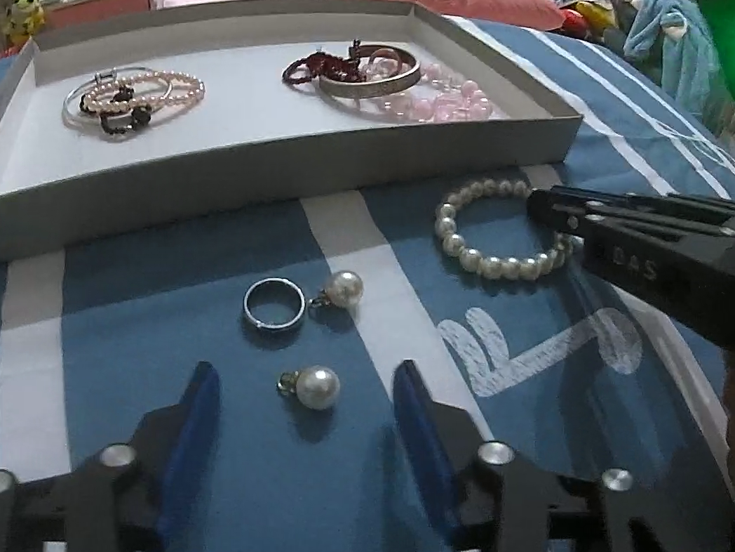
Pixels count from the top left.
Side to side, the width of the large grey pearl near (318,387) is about 0.012 meters.
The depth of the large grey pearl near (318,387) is 0.119 meters.
